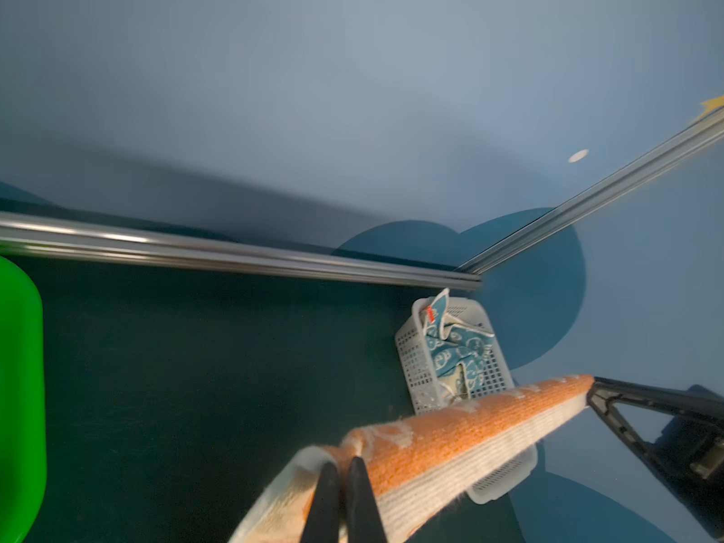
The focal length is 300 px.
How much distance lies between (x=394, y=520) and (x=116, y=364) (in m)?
0.402

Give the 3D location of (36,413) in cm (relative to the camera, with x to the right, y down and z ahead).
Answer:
(-28.0, 11.3, 23.6)

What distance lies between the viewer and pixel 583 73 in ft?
1.211

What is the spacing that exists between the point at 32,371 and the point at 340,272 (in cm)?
41.9

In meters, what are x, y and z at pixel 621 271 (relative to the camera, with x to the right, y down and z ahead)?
(0.484, 0.001, 0.607)

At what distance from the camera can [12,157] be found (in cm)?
27.4

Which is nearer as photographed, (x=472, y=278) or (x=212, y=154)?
(x=212, y=154)

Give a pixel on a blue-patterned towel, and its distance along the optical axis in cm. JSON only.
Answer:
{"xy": [461, 352], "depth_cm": 67.3}

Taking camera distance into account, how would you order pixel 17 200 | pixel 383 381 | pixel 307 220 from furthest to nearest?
pixel 383 381, pixel 307 220, pixel 17 200

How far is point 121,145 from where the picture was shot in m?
0.297

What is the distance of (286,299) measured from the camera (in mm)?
530

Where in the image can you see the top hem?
[465, 432]

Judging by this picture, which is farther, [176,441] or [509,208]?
[509,208]

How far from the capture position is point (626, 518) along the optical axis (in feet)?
1.863

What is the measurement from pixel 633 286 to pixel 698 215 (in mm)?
132

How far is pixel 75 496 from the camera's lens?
0.934 ft

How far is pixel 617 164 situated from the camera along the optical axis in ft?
1.888

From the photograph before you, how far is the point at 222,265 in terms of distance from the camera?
17.82 inches

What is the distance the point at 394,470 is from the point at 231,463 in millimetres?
380
